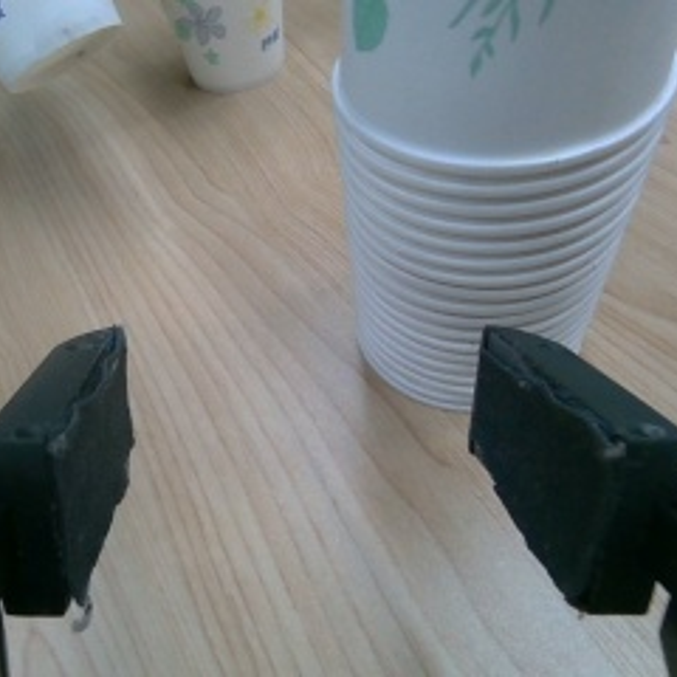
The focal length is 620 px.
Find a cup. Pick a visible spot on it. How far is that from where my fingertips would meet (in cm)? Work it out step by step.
Where the fingertips would meet: pixel (301, 374), depth ≈ 11.2 cm
Cup: pixel (227, 29), depth ≈ 29.7 cm
Forward = object depth − fingertip depth = 29.7 − 11.2 = 18.5 cm
Right of the fingertips ≈ -2.1 cm
Down from the fingertips ≈ -15.6 cm
Straight-line distance = √(forward² + right² + down²) = √(18.5² + (-2.1)² + (-15.6)²) = 24.3 cm
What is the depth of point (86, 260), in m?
0.267
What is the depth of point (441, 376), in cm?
17.8
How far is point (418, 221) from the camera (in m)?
0.136
